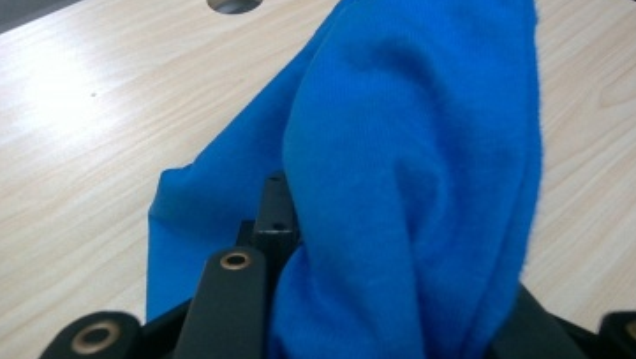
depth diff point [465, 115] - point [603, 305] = -0.13 metres
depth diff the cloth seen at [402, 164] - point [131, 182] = -0.16 metres
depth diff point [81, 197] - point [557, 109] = -0.04 metres
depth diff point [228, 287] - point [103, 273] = -0.13 metres
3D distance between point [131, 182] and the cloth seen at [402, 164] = 0.20 metres
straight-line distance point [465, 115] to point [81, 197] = 0.23 metres
